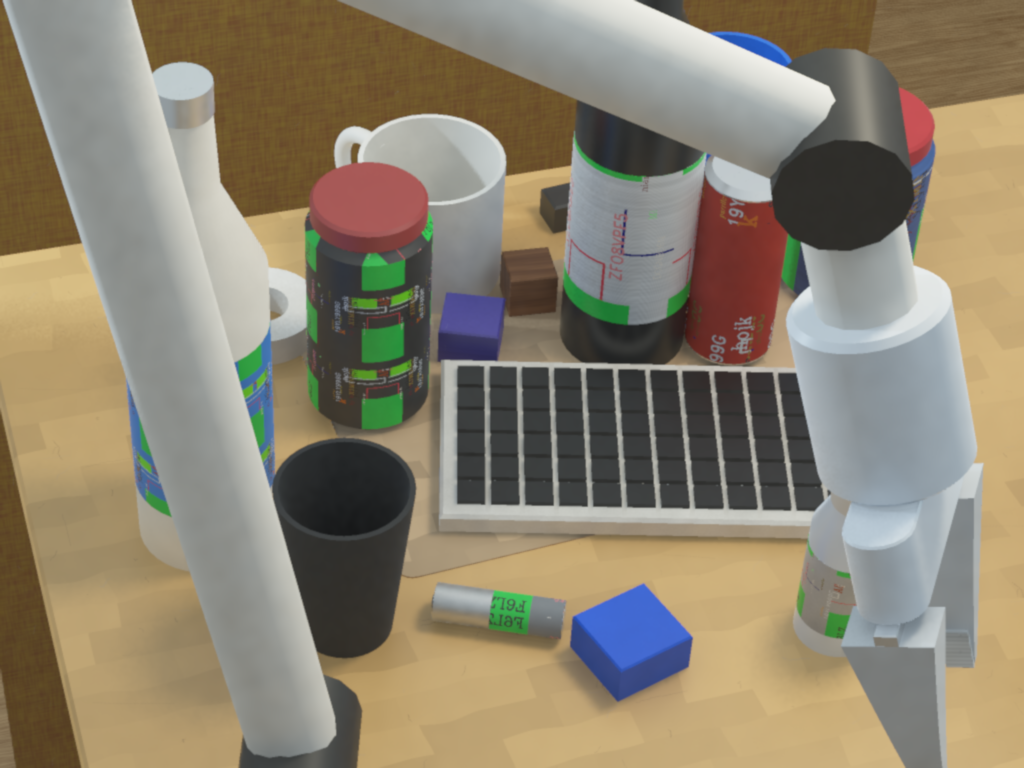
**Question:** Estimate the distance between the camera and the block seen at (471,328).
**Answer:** It's about 1.43 metres away.

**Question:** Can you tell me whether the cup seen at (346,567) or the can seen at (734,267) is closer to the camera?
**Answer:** The cup, I think.

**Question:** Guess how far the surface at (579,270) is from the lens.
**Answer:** 1.41 metres, roughly.

